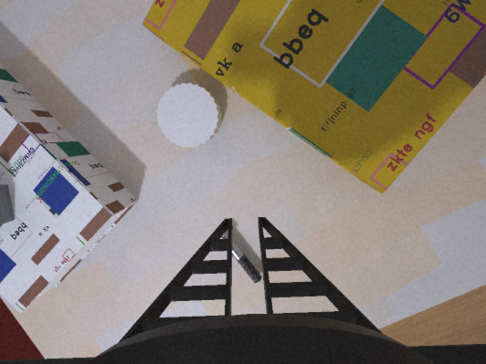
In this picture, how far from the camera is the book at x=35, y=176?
17.1cm
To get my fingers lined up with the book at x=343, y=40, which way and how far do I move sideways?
5.8cm right
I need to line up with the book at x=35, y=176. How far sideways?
14.3cm left
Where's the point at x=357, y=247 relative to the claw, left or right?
Right
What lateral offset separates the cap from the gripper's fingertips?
3.7cm left
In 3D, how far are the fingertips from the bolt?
9.1cm
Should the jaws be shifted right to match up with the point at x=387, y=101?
Yes
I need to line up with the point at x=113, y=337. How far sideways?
11.7cm left
